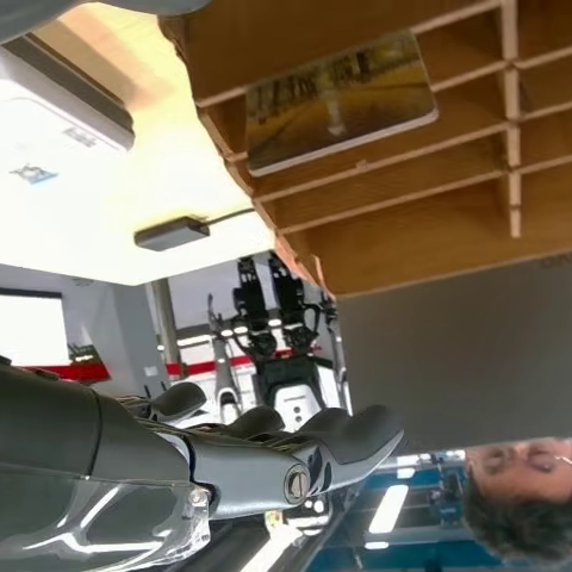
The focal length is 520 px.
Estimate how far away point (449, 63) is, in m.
0.168
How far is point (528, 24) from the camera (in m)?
0.162
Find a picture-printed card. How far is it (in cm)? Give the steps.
Pixel: (340, 100)
Opposite edges: (244, 130), (426, 73)
Apparent span = √((426 - 244)² + (130 - 73)²) = 191 px
Actual span ≈ 5.4 cm
Depth = focal length × actual span / apparent span = 520 × 5.4 / 191 = 14.7 cm
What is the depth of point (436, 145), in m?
0.192
